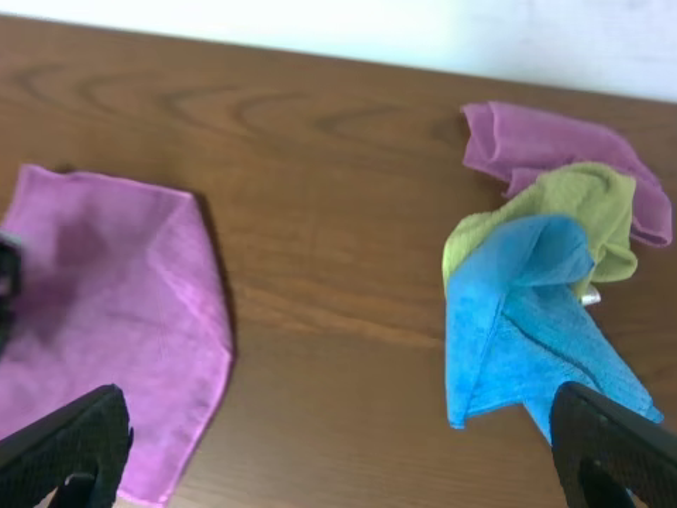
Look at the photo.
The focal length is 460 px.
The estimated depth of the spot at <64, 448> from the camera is 2.9 inches.
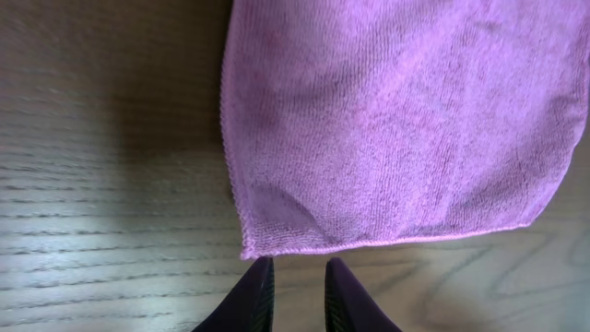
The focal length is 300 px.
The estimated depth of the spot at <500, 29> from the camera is 8.2 inches.
